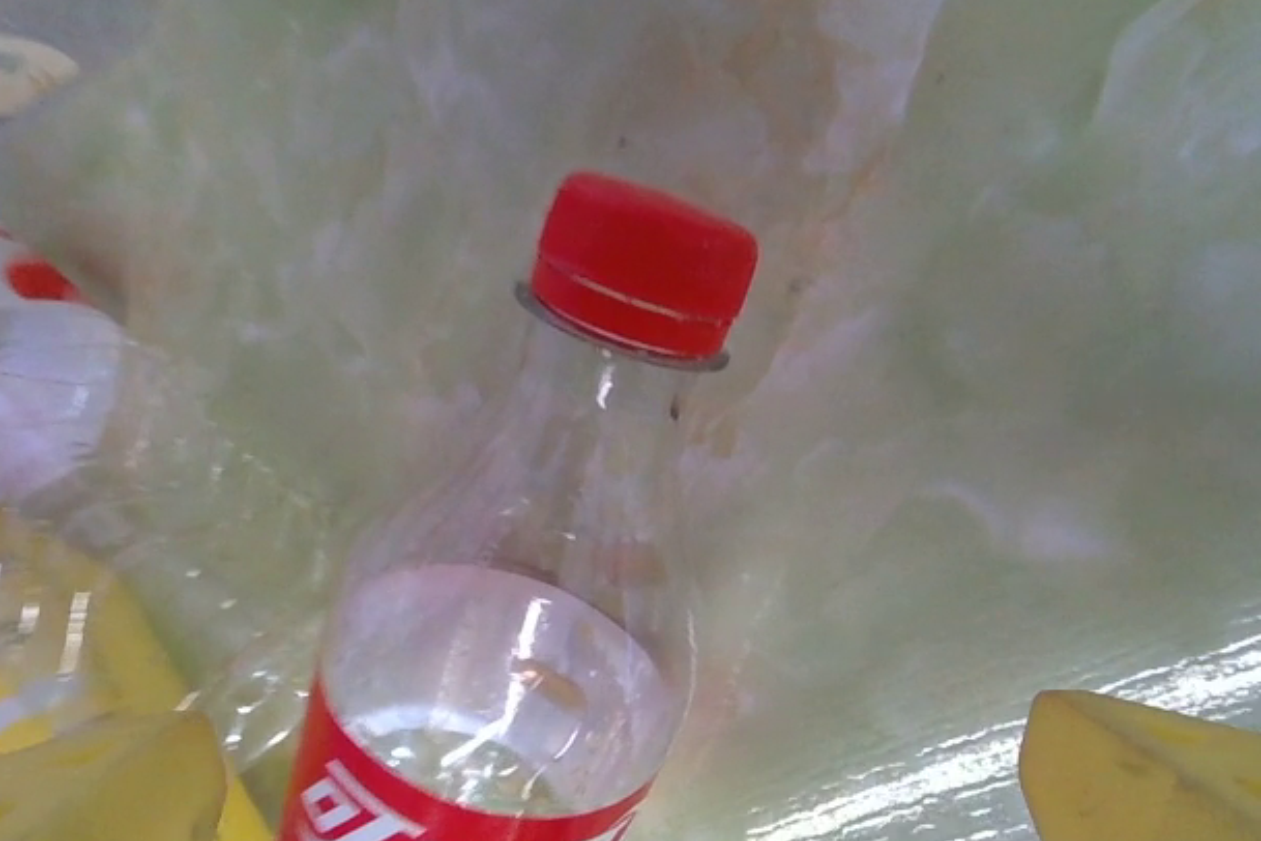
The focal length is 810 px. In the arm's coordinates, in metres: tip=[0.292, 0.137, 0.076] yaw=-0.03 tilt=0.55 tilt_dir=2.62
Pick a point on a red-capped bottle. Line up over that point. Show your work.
Red-capped bottle: pixel (506, 715)
Going straight down, the gripper lands at: (782, 565)
Gap right in the picture ≈ -0.026 m
Gap up in the picture ≈ -0.010 m
Picture right, in the arm's axes = (cos(yaw), sin(yaw)) = (cos(-0.03), sin(-0.03)) = (1.000, -0.030)
Picture up, in the arm's axes = (-sin(yaw), cos(yaw)) = (0.030, 1.000)
Move = gap right × picture right + gap up × picture up = -0.026 × (1.000, -0.030) + (-0.010) × (0.030, 1.000) = (-0.026, -0.009) m
Target = tip + move = (0.292, 0.137) + (-0.026, -0.009) = (0.266, 0.128) m
Distance to move = √((-0.026)² + (-0.009)²) = 0.028 m
Lined up to begin with (within 0.02 m)? 0.028 ≥ 0.02, so no
